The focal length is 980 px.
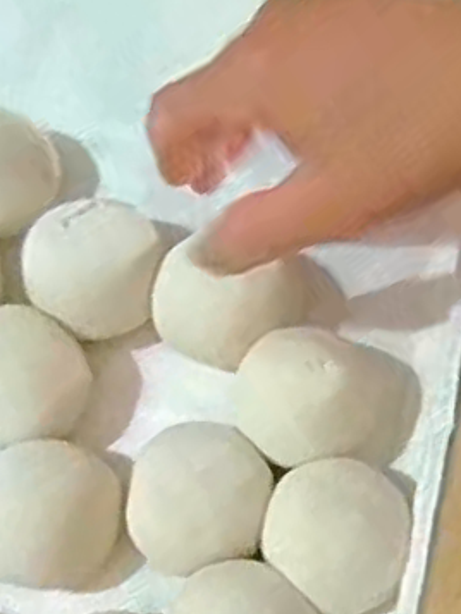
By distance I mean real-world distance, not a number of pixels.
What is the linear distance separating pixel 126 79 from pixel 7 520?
208 mm

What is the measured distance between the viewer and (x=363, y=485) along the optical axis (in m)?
0.343

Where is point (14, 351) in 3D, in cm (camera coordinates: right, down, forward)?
(-8.0, 1.7, 36.9)

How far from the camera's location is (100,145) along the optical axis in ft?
1.446

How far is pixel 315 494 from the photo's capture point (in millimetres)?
335

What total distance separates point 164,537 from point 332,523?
0.065m

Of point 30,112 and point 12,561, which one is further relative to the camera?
point 30,112

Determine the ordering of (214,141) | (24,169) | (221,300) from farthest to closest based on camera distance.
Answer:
(24,169)
(221,300)
(214,141)

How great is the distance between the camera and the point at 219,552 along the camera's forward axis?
34.9cm

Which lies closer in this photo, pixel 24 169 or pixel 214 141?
pixel 214 141

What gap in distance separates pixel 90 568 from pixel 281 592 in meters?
0.075

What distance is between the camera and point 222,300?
14.10 inches

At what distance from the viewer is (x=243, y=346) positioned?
0.365 meters

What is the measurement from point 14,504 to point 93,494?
0.030 metres

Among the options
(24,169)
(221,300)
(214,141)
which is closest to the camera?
(214,141)

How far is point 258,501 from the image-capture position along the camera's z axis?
0.355 metres

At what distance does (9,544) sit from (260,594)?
93 mm

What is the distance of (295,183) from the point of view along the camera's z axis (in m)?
0.315

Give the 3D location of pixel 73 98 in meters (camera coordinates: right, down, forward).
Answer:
(-0.069, -0.091, 0.451)

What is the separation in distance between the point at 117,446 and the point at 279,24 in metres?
0.169

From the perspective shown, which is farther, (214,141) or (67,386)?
(67,386)

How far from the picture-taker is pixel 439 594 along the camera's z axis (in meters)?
0.310

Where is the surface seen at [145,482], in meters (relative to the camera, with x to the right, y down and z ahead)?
(-0.032, 0.065, 0.360)
